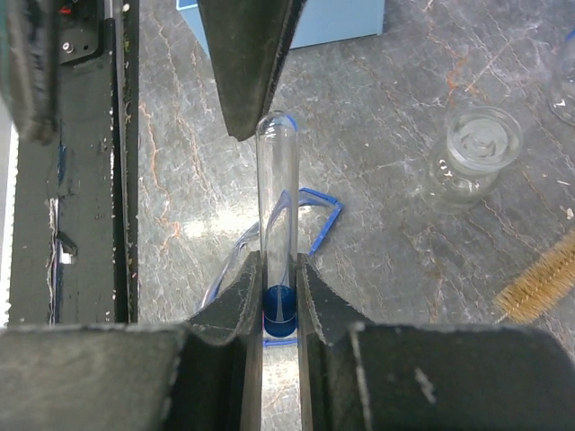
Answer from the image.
Question: For this image, determine the depth of the spot at <446, 221>. Report lengths in metres. Reply in plain English.
Answer: Depth: 0.269 m.

Question: depth of the spot at <465, 297>
Report lengths in metres. Reply in plain English.
Answer: About 0.254 m.

Question: At what distance from the camera does the spot at <137, 110> appear in metres? Reply in plain English.
Answer: It's 0.362 m away.

Question: Tell me the distance between the spot at <350, 87> and the spot at <137, 110>. Report lengths in metres. Reply in plain English.
Answer: Around 0.217 m.

Question: Give me the range from the camera to the spot at <264, 48>. Report lengths in metres. Reply in plain English.
Answer: Roughly 0.102 m from the viewpoint.

Question: What distance separates the spot at <465, 297> from the spot at <264, 48> in metres? Reply in plain English.
Answer: It's about 0.231 m.

Question: The spot at <455, 230> is how far from the camera in metres? Reply in plain English.
Answer: Around 0.266 m.

